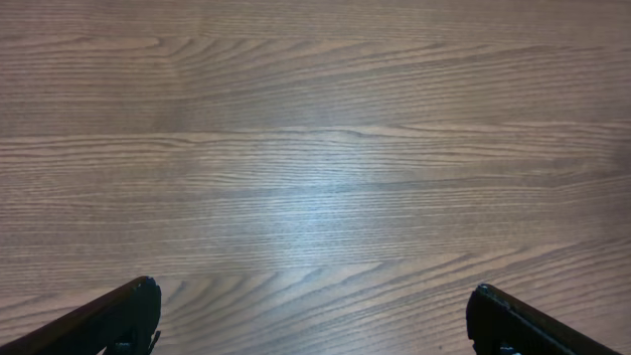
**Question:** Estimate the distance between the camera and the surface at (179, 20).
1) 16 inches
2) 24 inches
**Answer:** 1

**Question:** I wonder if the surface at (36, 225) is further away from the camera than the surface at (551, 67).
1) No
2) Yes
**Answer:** 1

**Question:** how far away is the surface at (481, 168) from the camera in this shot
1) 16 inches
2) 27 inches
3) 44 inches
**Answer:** 1

